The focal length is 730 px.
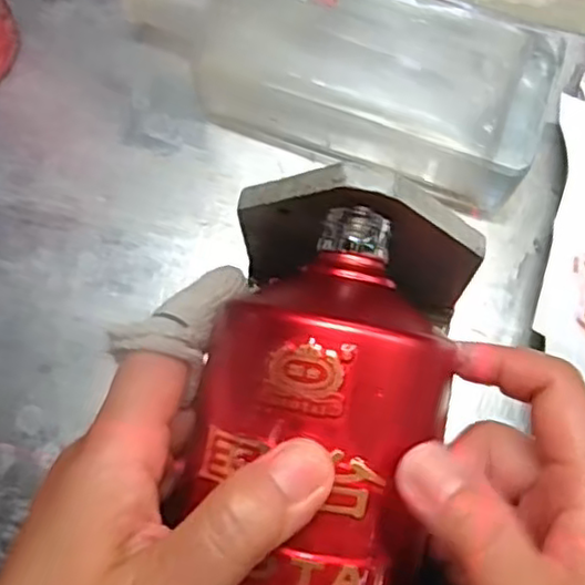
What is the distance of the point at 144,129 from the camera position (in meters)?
0.395

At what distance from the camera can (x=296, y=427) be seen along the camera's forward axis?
214mm

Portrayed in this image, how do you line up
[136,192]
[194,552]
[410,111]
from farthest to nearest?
[136,192]
[410,111]
[194,552]

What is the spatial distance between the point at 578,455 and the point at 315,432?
0.279 feet

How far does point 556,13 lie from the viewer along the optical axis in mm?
451

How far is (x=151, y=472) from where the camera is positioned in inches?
8.69

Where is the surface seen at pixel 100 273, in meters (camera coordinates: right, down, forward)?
(-0.094, -0.010, 0.373)

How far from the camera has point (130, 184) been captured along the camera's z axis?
15.20 inches

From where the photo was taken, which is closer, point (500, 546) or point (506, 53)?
point (500, 546)

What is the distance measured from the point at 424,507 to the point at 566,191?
0.210 m

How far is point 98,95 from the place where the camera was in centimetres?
40.2

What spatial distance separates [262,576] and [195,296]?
0.092m

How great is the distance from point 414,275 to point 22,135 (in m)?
0.226

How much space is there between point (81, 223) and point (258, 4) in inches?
5.58

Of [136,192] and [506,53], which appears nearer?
[506,53]

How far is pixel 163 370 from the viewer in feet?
0.772

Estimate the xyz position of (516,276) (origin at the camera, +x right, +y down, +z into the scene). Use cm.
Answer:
(11.5, -0.8, 36.7)

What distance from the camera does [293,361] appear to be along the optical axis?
0.708ft

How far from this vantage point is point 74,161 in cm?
39.4

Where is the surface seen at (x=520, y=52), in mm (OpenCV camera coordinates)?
(114, -120, 351)

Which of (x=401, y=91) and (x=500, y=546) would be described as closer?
(x=500, y=546)

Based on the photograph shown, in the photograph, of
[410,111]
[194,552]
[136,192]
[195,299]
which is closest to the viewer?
[194,552]

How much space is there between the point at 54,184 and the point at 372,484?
0.254 m
